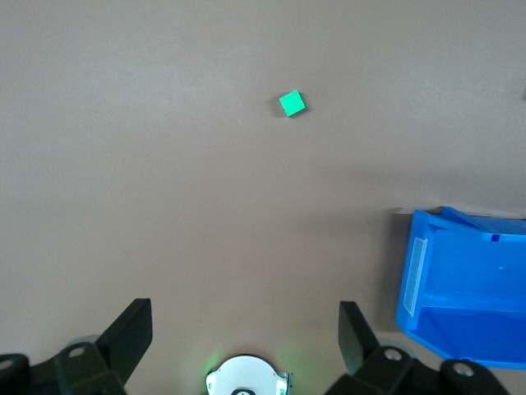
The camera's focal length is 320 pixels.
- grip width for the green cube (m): 0.035
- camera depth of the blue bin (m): 0.645
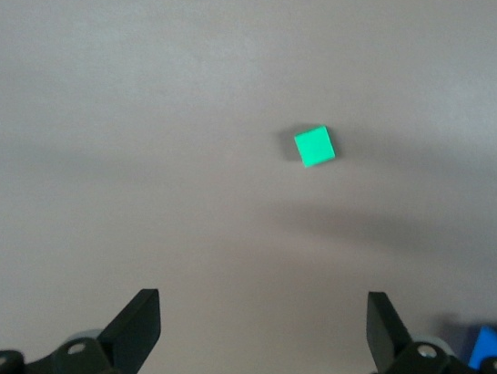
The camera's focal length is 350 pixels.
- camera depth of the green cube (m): 0.374
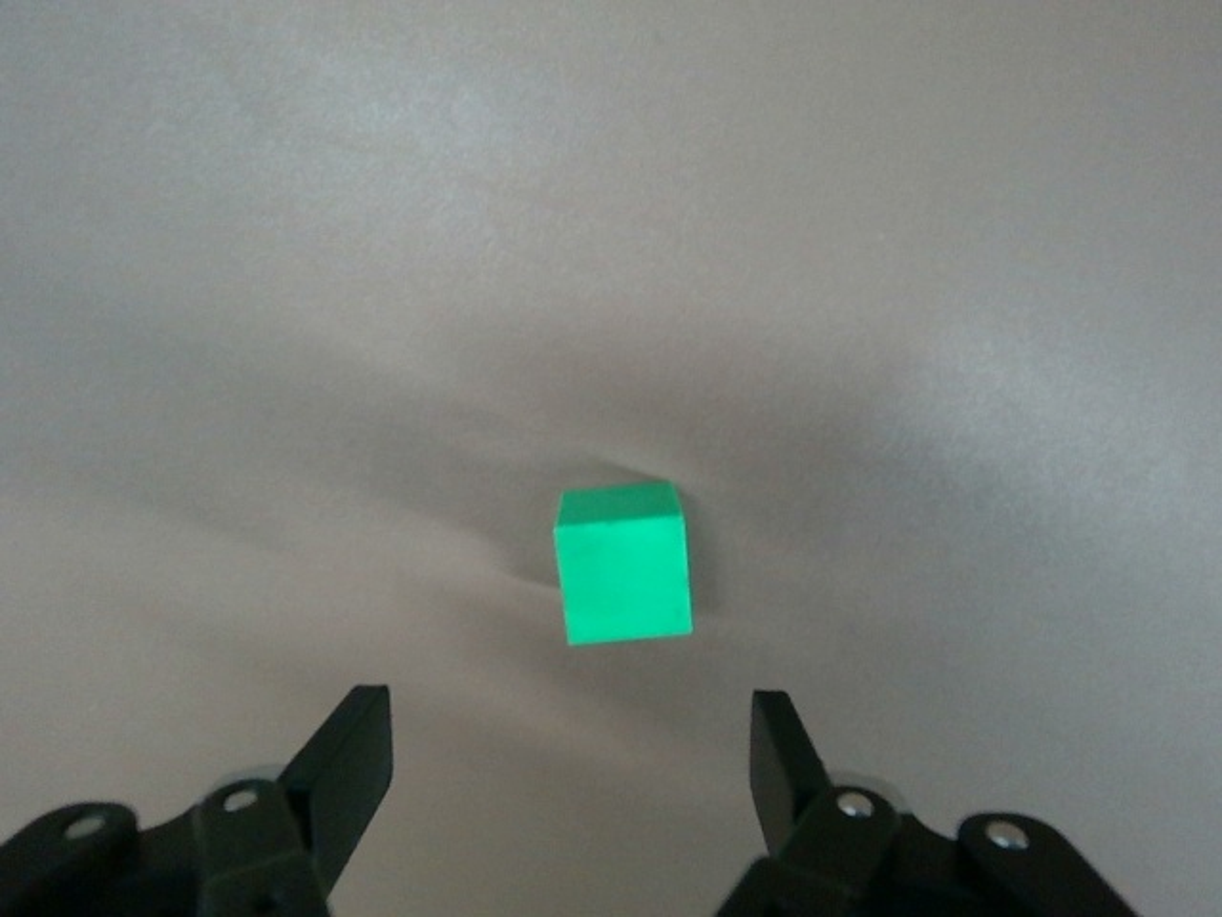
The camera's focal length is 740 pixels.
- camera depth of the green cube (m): 0.183
